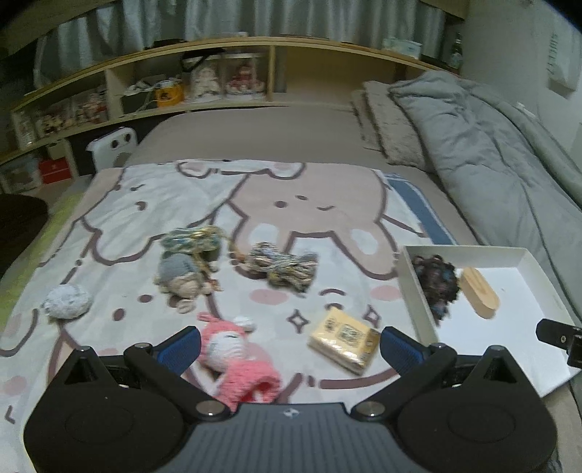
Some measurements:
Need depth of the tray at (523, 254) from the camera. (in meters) 0.400 m
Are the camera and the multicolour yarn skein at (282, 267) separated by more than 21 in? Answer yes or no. no
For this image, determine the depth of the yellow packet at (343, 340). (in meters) 0.294 m
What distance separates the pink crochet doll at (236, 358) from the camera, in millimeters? 251 mm
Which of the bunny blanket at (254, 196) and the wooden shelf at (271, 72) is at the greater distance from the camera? the wooden shelf
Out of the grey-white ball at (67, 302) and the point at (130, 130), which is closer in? the grey-white ball at (67, 302)
